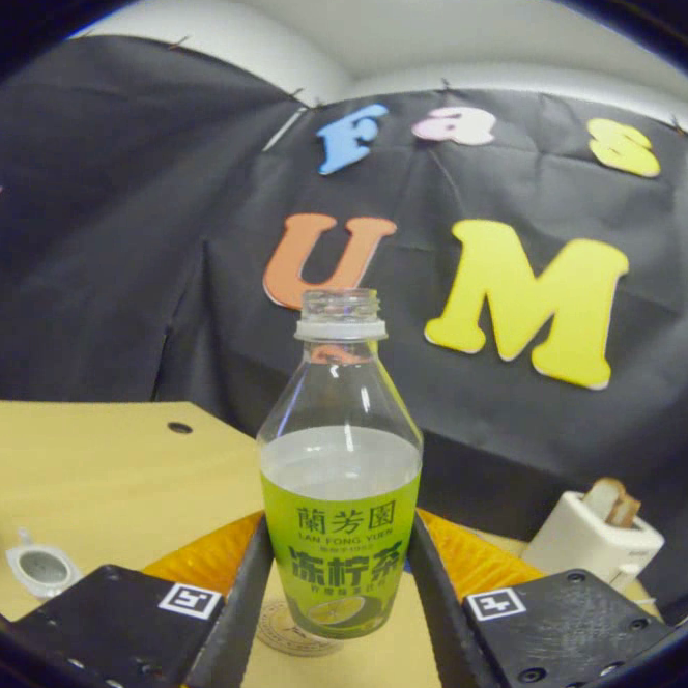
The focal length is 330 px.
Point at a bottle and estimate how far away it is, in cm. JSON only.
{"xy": [337, 438], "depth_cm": 10.3}
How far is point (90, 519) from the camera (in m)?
0.285
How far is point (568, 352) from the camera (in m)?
0.492
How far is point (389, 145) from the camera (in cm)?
81.7
